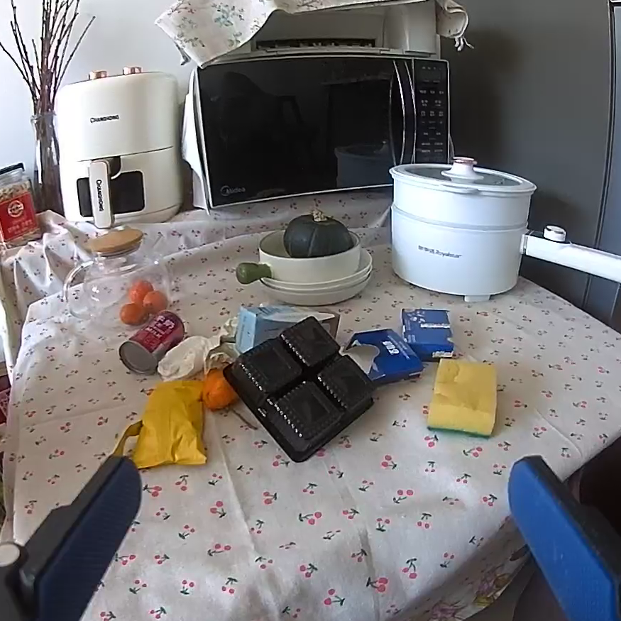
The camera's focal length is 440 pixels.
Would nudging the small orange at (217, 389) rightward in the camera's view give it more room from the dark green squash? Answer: No
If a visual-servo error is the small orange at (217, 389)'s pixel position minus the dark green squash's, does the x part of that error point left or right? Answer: Left
